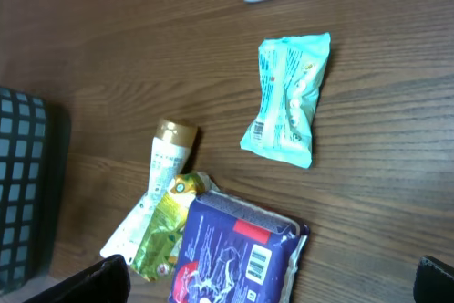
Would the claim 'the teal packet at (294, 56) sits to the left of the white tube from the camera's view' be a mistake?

yes

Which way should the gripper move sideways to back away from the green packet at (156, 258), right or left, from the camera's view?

right

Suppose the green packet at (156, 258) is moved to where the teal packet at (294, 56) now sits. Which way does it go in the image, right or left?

right

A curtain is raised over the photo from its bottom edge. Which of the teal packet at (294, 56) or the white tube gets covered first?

the white tube

